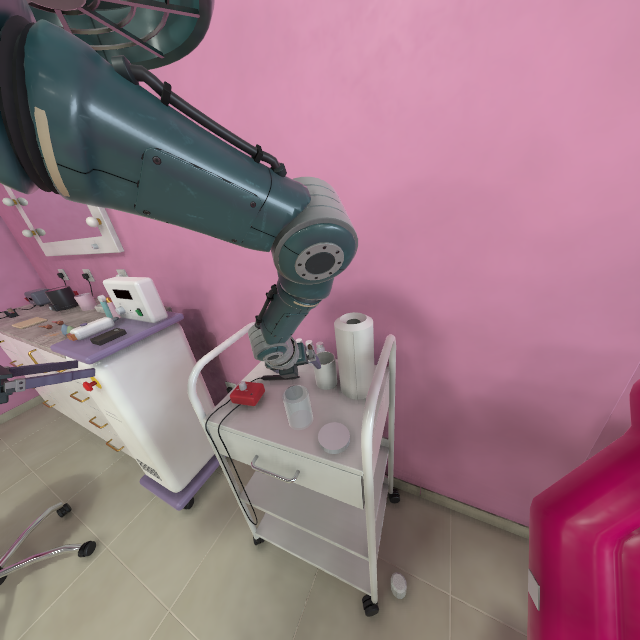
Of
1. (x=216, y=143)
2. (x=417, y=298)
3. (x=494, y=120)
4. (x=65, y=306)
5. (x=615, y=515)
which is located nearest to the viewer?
(x=216, y=143)

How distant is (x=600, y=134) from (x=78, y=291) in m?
2.73

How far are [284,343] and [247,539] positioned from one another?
3.825 feet

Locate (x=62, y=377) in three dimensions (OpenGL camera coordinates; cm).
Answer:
(-50.5, -11.3, -47.2)

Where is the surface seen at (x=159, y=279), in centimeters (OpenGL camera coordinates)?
(-85.6, 21.6, -128.5)

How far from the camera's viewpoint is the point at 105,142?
122 mm

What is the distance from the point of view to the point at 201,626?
84.5 centimetres

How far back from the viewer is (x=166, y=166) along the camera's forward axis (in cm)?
13.9

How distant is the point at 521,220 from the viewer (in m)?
0.55

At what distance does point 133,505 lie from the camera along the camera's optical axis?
124.2 cm

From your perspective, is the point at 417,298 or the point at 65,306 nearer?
the point at 417,298

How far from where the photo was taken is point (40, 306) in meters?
1.70

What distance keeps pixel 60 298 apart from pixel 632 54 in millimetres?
2429

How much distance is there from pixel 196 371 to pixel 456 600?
1168mm

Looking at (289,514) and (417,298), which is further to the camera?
(289,514)

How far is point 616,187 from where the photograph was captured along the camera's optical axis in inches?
18.46

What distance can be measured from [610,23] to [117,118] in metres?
0.75

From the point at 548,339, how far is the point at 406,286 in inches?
15.02

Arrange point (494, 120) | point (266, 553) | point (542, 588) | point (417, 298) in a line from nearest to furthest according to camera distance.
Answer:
point (542, 588) → point (494, 120) → point (417, 298) → point (266, 553)

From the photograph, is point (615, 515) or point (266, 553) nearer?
point (615, 515)

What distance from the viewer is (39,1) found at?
7.08 inches

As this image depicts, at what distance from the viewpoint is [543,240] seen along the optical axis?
1.801 feet

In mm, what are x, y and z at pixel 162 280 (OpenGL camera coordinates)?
(-835, 209, -1277)
